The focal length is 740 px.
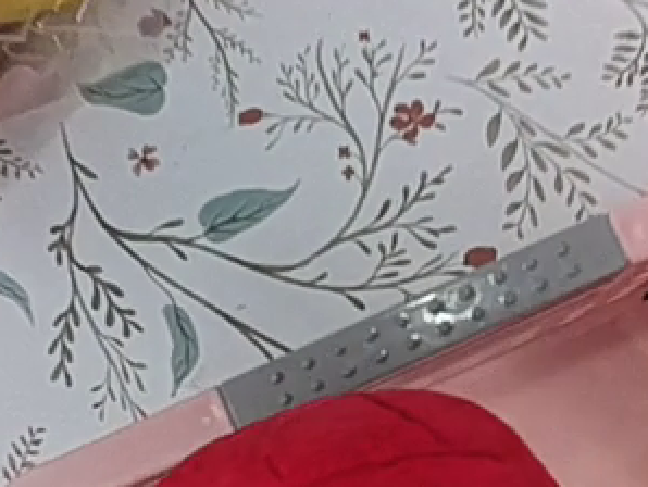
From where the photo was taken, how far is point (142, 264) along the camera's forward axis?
9.08 inches

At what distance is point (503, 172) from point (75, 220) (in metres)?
0.138

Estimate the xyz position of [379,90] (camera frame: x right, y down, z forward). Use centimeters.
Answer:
(1.7, -4.8, 22.9)

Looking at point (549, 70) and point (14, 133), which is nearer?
point (549, 70)

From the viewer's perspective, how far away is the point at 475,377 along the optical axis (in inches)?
8.06

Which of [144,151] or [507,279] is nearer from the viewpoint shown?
[507,279]

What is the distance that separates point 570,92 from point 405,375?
0.411ft

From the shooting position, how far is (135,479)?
0.135 metres

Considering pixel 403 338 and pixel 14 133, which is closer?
pixel 403 338

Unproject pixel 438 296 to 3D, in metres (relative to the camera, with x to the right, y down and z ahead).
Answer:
(0.021, 0.010, 0.132)

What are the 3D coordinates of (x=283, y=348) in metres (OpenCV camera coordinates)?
(-0.012, 0.031, 0.219)

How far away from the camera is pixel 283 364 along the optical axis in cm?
13.4

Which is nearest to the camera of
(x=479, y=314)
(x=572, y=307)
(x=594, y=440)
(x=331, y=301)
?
(x=479, y=314)

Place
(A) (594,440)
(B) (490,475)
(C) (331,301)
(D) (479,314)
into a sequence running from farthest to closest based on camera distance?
1. (C) (331,301)
2. (A) (594,440)
3. (D) (479,314)
4. (B) (490,475)

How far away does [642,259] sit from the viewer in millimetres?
128

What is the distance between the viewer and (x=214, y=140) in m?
0.234

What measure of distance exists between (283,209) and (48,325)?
8.7 centimetres

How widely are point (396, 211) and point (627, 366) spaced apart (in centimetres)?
8.2

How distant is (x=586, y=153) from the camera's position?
8.49 inches

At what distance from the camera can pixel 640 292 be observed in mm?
202

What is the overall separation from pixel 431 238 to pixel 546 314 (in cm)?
7.4

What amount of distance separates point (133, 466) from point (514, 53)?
0.167m

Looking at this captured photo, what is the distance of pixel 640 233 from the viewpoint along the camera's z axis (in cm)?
12.8
